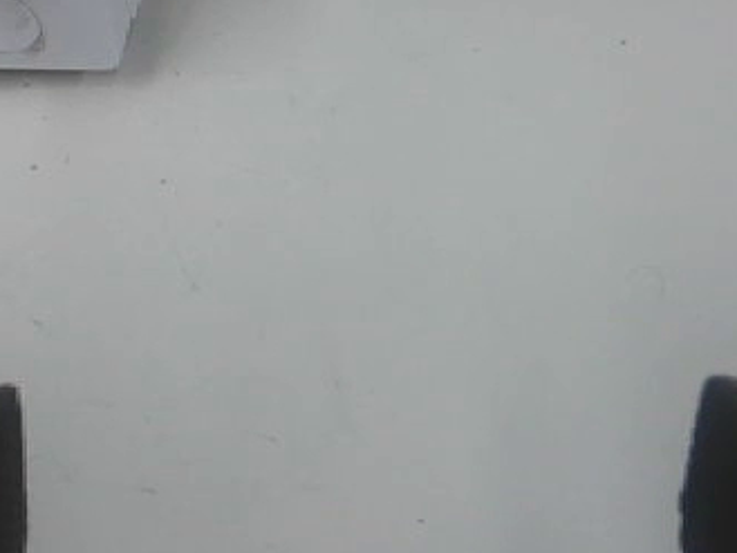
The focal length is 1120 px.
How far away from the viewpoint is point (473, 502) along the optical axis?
38.7 centimetres

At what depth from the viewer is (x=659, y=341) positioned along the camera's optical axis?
42.0 cm

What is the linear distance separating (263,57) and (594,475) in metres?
0.235

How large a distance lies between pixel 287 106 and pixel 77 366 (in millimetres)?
145

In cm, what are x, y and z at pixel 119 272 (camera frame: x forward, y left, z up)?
(43.8, 9.7, 0.2)

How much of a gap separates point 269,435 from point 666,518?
0.137 m

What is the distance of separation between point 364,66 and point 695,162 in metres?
0.149

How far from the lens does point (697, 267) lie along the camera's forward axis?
1.433 feet

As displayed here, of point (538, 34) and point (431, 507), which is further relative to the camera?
point (538, 34)

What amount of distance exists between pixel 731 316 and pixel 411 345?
121mm

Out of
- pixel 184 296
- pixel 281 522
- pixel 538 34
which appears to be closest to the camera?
pixel 281 522

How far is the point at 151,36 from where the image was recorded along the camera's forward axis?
1.664ft

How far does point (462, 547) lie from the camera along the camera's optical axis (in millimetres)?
379

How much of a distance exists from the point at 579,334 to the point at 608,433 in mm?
40

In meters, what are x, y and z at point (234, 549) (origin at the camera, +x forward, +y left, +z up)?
(0.379, 0.044, -0.089)

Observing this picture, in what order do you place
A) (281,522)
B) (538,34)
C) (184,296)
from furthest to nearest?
1. (538,34)
2. (184,296)
3. (281,522)

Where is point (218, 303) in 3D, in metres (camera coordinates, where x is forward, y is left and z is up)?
(0.430, 0.057, -0.010)

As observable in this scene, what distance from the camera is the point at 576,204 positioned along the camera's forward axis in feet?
1.488

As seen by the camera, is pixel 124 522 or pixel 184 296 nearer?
pixel 124 522

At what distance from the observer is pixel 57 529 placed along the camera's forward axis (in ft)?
1.258

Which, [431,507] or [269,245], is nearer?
[431,507]

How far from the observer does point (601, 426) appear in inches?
15.81

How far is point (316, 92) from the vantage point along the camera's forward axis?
1.600 feet
